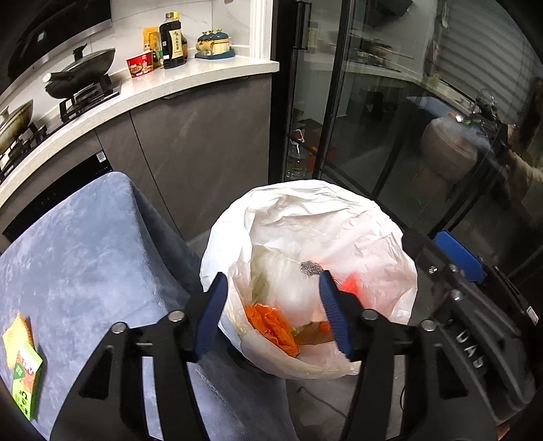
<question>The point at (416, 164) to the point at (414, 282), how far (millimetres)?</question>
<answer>About 404 mm.</answer>
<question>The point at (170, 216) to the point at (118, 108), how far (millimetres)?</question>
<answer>About 513 mm.</answer>
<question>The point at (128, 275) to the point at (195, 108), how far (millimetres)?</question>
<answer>About 576 mm.</answer>
